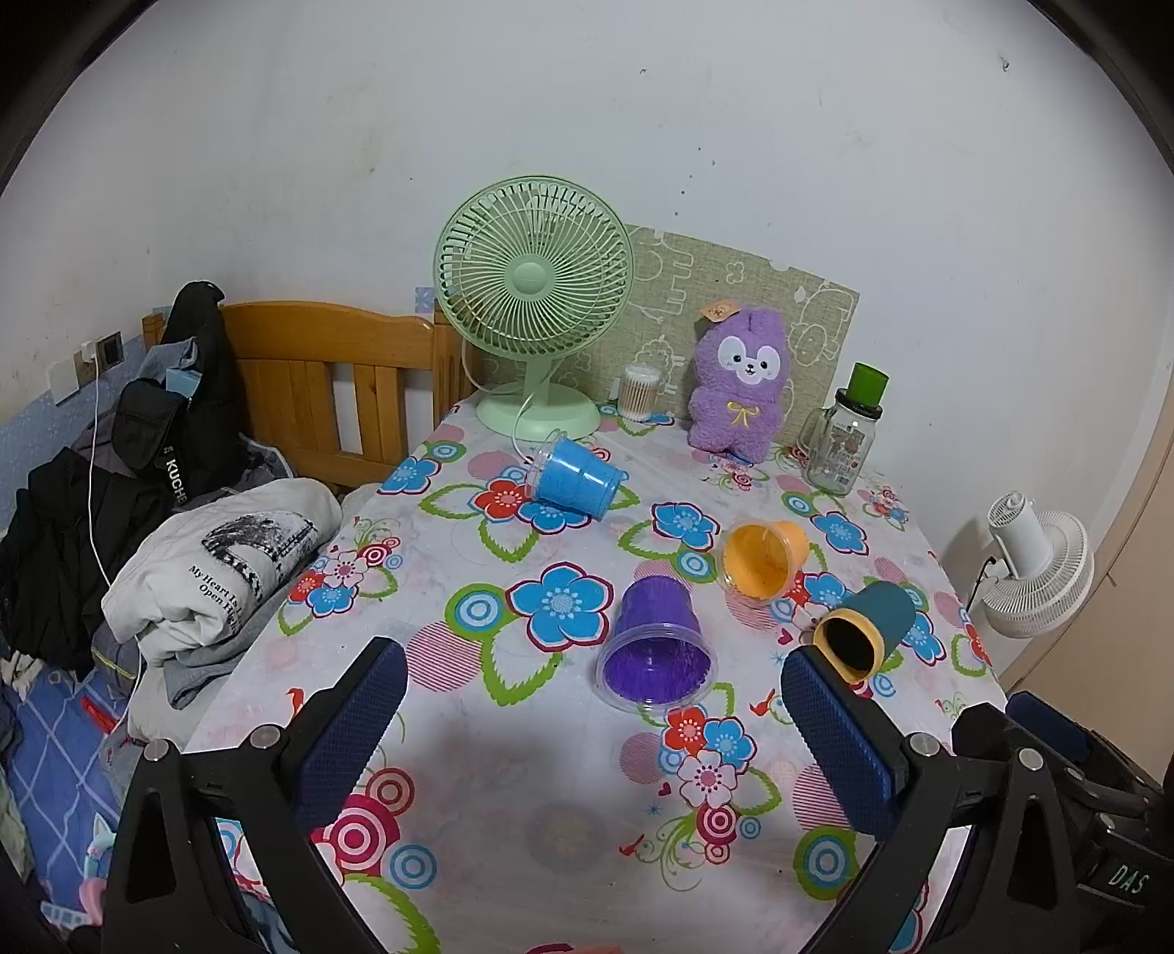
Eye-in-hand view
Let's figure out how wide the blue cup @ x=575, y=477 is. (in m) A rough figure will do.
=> 0.08 m.
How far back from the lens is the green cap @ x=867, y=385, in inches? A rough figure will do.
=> 20 in.
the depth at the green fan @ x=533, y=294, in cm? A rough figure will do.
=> 43 cm.
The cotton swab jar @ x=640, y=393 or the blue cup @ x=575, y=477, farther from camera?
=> The cotton swab jar.
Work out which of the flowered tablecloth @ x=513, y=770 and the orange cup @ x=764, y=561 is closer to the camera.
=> The flowered tablecloth.
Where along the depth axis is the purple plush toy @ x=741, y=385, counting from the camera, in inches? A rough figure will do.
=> 22 in.
